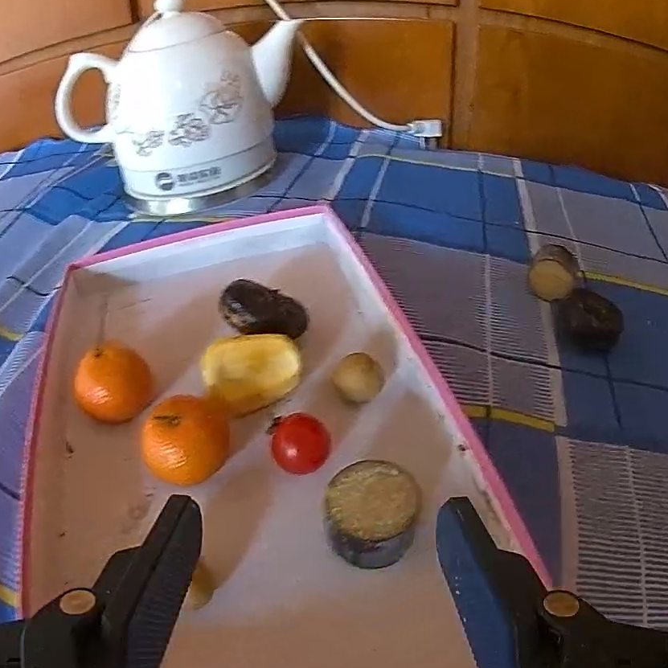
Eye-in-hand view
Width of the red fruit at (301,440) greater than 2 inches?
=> No.
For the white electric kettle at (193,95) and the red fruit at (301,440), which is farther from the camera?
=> white electric kettle
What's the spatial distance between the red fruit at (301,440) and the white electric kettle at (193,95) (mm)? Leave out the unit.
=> 299
